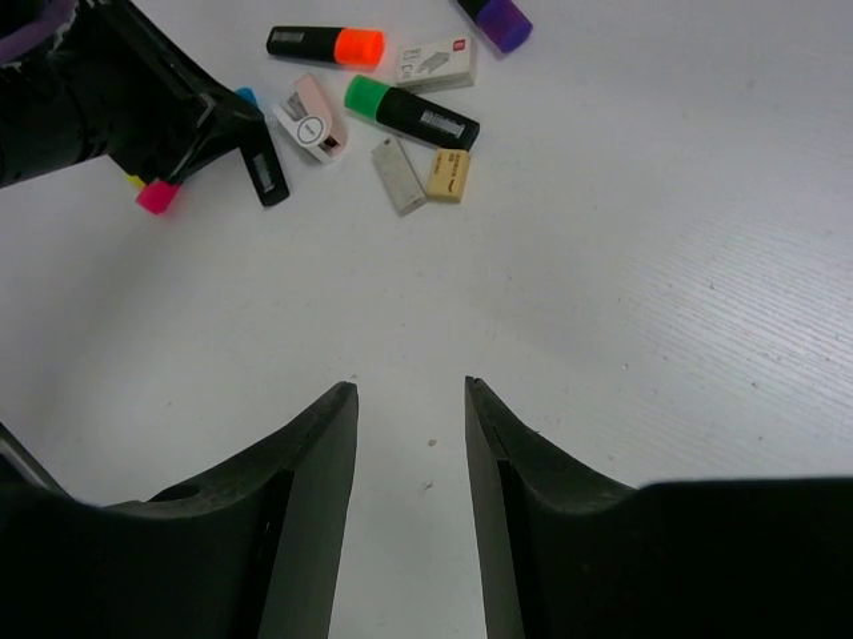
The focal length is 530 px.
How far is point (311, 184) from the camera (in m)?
0.40
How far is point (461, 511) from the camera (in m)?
0.32
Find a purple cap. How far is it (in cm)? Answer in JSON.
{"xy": [501, 20], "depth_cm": 34.5}
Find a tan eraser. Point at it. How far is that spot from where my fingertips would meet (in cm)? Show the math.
Where the fingertips would meet: at (410, 391), depth ≈ 14.9 cm
Tan eraser: at (448, 176), depth ≈ 34.5 cm
Forward = object depth - fingertip depth = 34.5 - 14.9 = 19.6 cm
Right of the fingertips ≈ 1.8 cm
Down from the fingertips ≈ -11.6 cm
Straight-line distance = √(forward² + right² + down²) = √(19.6² + 1.8² + (-11.6)²) = 22.8 cm
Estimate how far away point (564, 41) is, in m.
0.35
